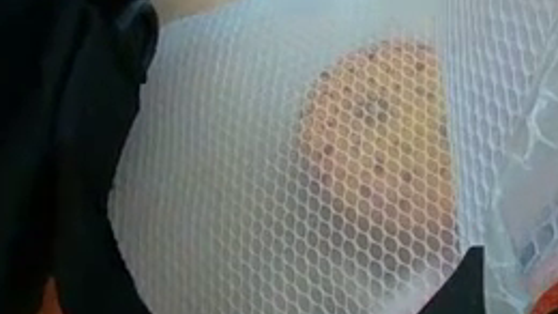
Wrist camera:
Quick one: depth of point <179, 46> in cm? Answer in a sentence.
Point <179, 46> appears at a camera distance of 23.6 cm.
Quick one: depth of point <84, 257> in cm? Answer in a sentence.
Point <84, 257> appears at a camera distance of 16.8 cm.
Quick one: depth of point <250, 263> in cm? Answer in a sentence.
Point <250, 263> appears at a camera distance of 19.1 cm.
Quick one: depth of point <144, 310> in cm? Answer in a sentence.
Point <144, 310> appears at a camera distance of 16.9 cm.
